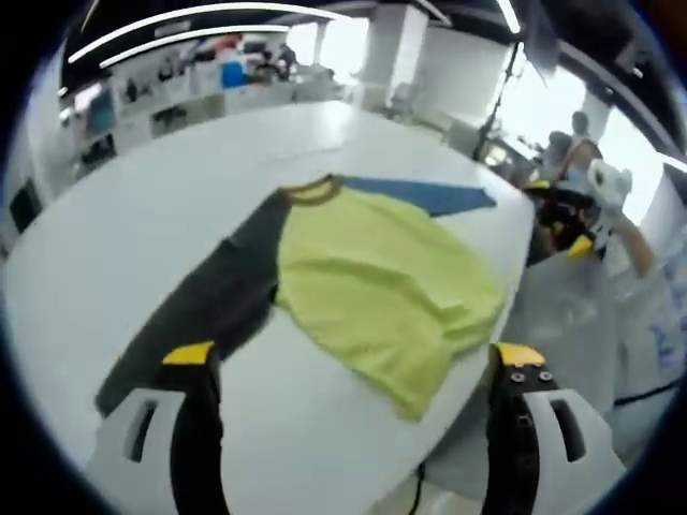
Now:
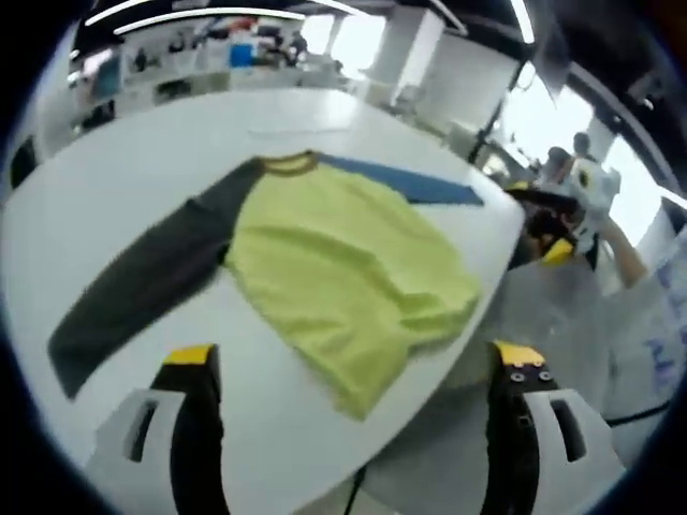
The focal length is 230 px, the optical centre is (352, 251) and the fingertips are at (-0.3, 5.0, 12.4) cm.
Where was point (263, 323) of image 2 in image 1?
[321, 352]
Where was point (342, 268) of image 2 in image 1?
[382, 291]
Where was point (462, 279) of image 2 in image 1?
[487, 286]
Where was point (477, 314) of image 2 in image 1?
[503, 316]
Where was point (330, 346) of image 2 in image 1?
[384, 363]
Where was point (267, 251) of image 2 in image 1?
[313, 285]
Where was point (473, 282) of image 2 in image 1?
[498, 287]
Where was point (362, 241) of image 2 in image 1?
[396, 263]
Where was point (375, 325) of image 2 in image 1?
[418, 339]
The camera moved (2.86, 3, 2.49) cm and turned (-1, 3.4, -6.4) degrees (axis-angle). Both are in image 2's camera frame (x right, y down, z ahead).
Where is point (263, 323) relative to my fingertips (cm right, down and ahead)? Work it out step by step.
Same point in image 1: (321, 352)
Lens distortion: too large to triangulate
Depth by eye ≈ 19.9 cm
Right of the camera ≈ -8.5 cm
Down from the camera ≈ 6.9 cm
Offset = (right, down, depth) − fingertips = (-8.5, 6.9, 19.9) − (-0.3, 5.0, 12.4) = (-8.2, 1.9, 7.5) cm
Between the fingers? no
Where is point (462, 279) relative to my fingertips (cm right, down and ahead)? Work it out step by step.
Same point in image 1: (487, 286)
Lens distortion: too large to triangulate
Depth by eye ≈ 28.2 cm
Right of the camera ≈ 14.7 cm
Down from the camera ≈ 3.8 cm
Offset = (right, down, depth) − fingertips = (14.7, 3.8, 28.2) − (-0.3, 5.0, 12.4) = (15.0, -1.2, 15.8) cm
Between the fingers? no
